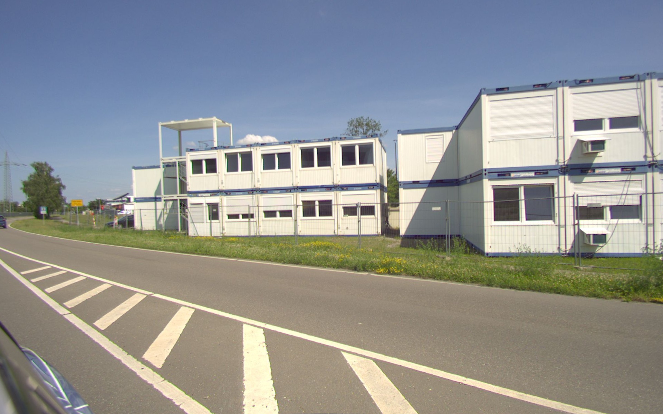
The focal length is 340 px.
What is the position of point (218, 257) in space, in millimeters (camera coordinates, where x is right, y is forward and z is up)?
(-3559, 11368, -1650)

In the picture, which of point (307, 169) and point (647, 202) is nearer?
point (647, 202)

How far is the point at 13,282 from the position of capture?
763cm

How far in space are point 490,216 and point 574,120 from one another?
3.92 metres

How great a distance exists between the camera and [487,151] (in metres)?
11.6

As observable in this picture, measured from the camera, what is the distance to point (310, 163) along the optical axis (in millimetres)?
22925

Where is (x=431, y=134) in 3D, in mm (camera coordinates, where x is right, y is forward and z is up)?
(5449, 17842, 3604)

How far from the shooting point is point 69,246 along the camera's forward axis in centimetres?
1635

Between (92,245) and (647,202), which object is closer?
(647,202)

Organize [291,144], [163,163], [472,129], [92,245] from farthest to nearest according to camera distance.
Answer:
1. [163,163]
2. [291,144]
3. [92,245]
4. [472,129]

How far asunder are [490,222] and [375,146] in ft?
28.9

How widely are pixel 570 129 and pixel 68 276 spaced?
1485 cm

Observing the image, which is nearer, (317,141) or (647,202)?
(647,202)

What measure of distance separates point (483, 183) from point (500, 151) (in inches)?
45.6

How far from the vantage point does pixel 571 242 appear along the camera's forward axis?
36.3 ft

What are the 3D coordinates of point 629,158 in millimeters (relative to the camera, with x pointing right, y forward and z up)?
(9418, 10696, 1435)

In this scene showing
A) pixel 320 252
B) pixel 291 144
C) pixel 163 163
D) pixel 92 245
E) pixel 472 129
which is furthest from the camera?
pixel 163 163

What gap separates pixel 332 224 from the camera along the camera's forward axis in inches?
778

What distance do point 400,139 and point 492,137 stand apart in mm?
6870

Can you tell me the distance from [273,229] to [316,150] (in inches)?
204

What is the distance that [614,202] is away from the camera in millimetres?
10812

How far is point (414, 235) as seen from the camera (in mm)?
18112

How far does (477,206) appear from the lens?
1318 centimetres
